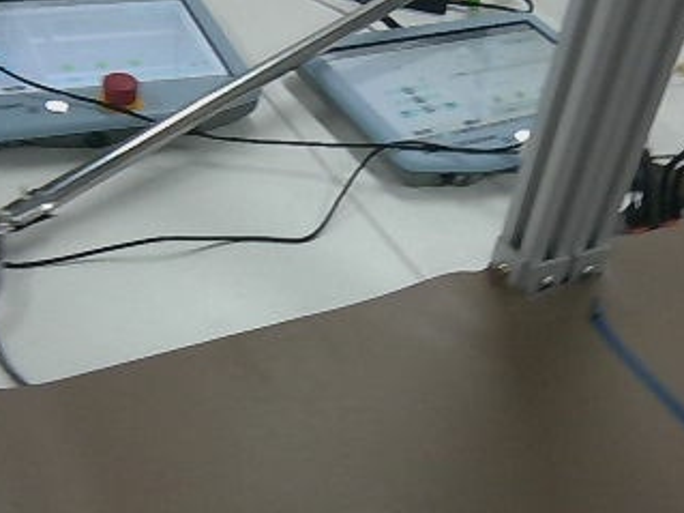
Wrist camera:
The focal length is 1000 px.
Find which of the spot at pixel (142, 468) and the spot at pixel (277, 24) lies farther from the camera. the spot at pixel (277, 24)
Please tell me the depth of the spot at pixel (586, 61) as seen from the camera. 48.3 cm
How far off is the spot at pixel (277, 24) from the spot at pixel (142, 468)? 67.4 cm
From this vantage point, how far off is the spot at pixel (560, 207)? 53.8 cm
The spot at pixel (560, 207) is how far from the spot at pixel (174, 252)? 30.7 cm
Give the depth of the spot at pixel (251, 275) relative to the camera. 72.1 cm
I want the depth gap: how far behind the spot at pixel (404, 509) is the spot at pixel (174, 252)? 27.9 cm
